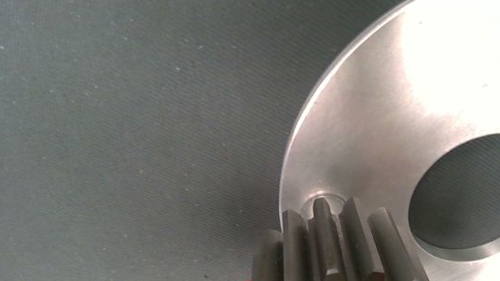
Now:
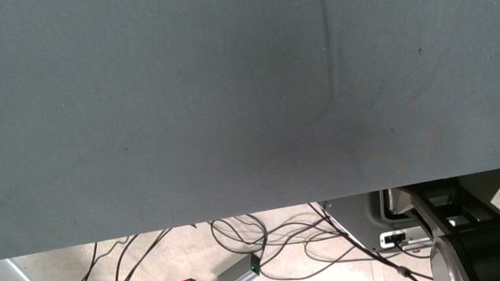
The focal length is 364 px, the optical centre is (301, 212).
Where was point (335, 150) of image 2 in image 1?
out of view
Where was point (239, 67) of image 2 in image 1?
out of view
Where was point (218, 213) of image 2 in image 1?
out of view
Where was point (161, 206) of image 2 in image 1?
out of view
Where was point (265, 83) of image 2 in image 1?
out of view
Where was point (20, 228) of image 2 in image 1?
out of view
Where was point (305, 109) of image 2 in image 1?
out of view
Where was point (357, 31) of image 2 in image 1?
out of view
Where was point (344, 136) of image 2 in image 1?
out of view
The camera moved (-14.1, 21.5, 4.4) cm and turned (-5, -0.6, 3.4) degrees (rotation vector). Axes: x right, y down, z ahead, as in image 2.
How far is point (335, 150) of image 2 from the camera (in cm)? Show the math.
Same point in image 1: out of view, so can't triangulate
Estimated depth ≈ 22.0 cm
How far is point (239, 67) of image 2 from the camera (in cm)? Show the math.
Same point in image 1: out of view, so can't triangulate
Estimated depth ≈ 18.7 cm
